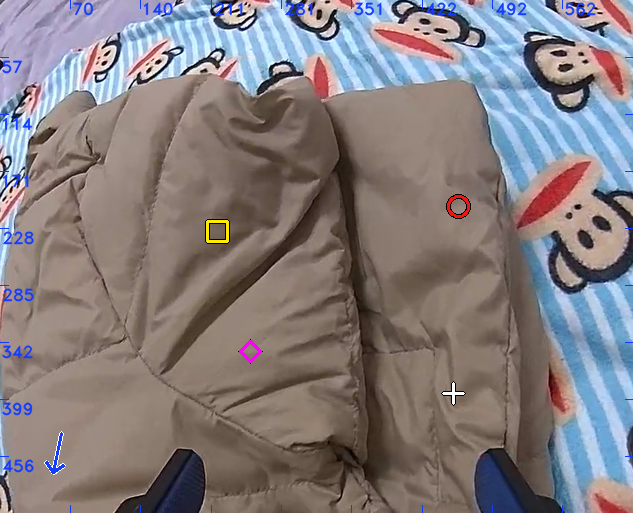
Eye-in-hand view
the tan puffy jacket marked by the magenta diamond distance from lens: 144 mm
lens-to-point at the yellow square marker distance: 157 mm
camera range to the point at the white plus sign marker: 139 mm
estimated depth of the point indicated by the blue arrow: 136 mm
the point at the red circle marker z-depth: 157 mm
